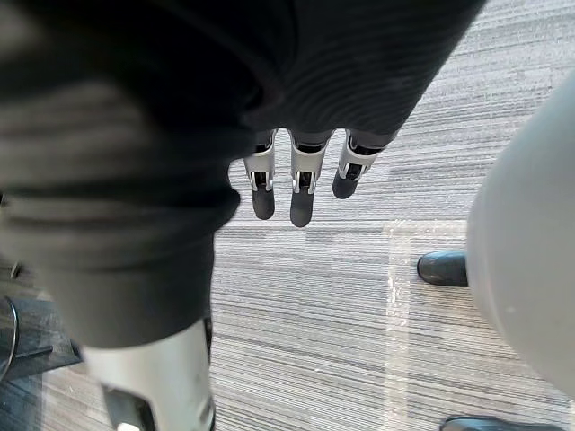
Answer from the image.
[INFO] real distance pixel column 242, row 325 to pixel column 537, row 65: 80.0 cm
[INFO] pixel column 537, row 65 range from camera: 49.1 cm
[INFO] farthest of pixel column 242, row 325 and pixel column 396, row 106: pixel column 242, row 325
[INFO] point-to-point distance pixel column 312, row 268–pixel column 411, row 103: 55.1 cm
[INFO] lens-to-pixel column 411, row 103 distance: 7.6 cm
